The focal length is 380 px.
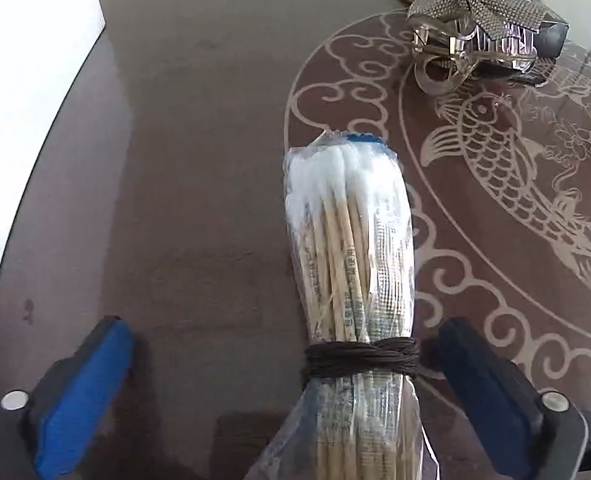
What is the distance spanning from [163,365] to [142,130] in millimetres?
108

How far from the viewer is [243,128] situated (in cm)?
16.1

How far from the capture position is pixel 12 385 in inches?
3.88

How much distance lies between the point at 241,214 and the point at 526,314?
4.42 inches

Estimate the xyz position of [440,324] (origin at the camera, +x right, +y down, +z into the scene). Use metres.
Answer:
(0.048, 0.028, 0.117)

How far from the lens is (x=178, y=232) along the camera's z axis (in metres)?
0.13

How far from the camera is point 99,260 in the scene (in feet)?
0.41

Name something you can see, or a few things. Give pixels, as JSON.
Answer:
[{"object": "glass worktop", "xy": [179, 187]}]

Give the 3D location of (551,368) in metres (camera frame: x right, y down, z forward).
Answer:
(0.091, 0.047, 0.107)

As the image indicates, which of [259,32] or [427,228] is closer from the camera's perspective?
[427,228]

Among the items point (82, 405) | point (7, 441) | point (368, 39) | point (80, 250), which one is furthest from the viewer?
point (368, 39)

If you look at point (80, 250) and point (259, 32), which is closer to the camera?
point (80, 250)

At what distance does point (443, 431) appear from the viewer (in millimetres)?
99

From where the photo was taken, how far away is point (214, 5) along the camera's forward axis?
0.23 metres

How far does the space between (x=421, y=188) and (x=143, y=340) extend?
117mm

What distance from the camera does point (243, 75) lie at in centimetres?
18.3

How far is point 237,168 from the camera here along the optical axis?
15.0 centimetres

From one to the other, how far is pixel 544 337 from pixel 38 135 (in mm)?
237
